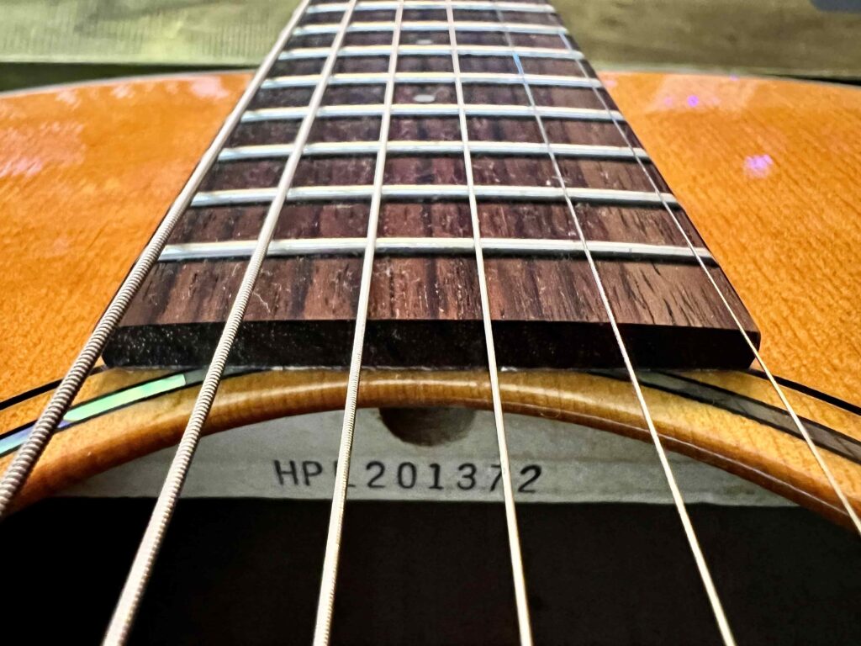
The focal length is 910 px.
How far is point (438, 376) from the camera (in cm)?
8.5
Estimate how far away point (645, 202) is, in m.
0.101
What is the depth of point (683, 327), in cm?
8.3
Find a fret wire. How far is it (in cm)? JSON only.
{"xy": [438, 246], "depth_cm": 9.1}
